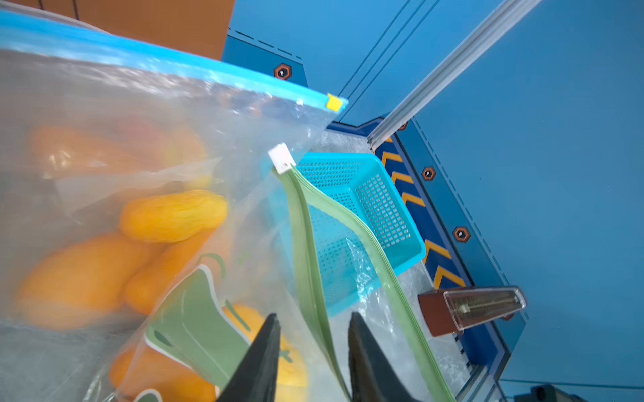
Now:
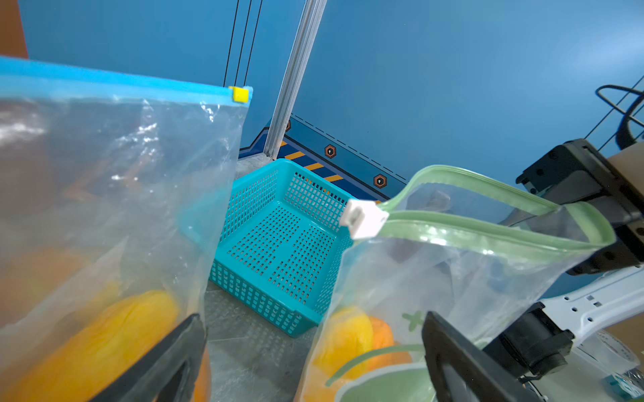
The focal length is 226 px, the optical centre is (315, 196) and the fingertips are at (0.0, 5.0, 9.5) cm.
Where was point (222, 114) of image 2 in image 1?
[311, 113]
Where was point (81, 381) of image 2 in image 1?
[162, 221]
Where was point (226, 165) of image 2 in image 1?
[304, 145]
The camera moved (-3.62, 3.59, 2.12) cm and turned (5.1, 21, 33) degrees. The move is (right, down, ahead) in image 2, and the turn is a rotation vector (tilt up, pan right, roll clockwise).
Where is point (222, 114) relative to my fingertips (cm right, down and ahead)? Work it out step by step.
Same point in image 1: (311, 113)
Lens distortion: small
Corrected for the turn = (311, 113) rotated by (-5.1, -21, -33) degrees = (185, 168)
Shift in y = 168 - 114 = 54 px
Pixels from centre = 168 - 196 = -28 px
Depth = (focal length × move down - pixels from centre × move ahead) / shift = (226 × 3.59 - (-28) × 2.12) / 54 = (811.34 - (-59.36)) / 54 = 870.7 / 54 = 16.1 cm
Right of the camera ≈ -6.6 cm
Down from the camera ≈ -5.5 cm
From the fingertips = (right, down, depth) - fingertips = (-6.6, -5.5, 16.1) - (0.0, 5.0, 9.5) = (-6.6, -10.5, 6.6) cm
Between the fingers? no
